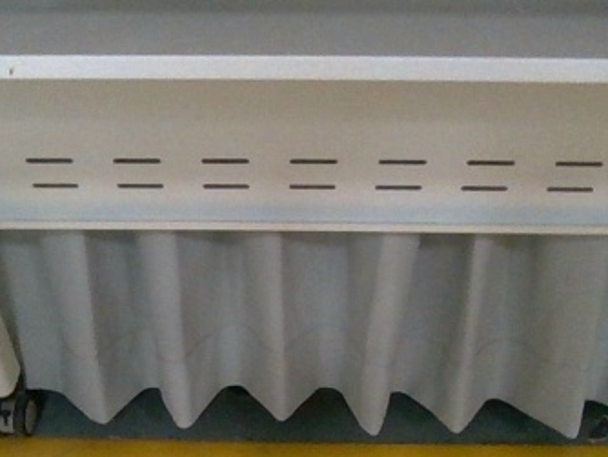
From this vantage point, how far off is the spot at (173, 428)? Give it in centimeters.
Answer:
93.1
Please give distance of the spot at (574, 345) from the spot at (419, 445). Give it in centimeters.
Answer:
22.9
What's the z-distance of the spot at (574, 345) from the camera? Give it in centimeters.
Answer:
86.0
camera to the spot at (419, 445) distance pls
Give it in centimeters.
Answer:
93.0
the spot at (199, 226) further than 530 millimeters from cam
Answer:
Yes
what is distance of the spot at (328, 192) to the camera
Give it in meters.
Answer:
0.767
